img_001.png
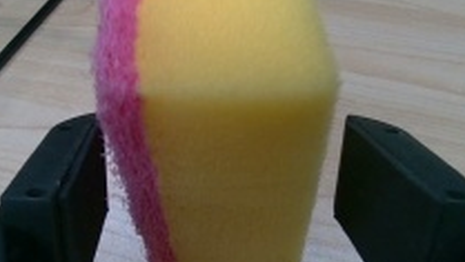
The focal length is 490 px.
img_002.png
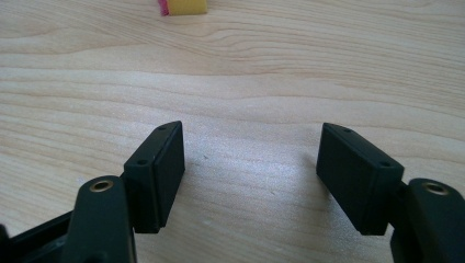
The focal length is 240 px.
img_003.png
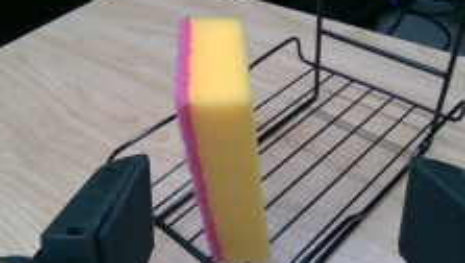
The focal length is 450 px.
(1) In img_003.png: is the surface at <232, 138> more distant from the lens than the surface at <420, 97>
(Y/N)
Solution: N
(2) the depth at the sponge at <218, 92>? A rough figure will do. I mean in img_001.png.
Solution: 6 cm
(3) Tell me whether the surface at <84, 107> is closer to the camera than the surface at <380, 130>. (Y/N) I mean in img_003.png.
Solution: N
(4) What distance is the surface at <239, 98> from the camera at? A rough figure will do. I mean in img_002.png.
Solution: 13 cm
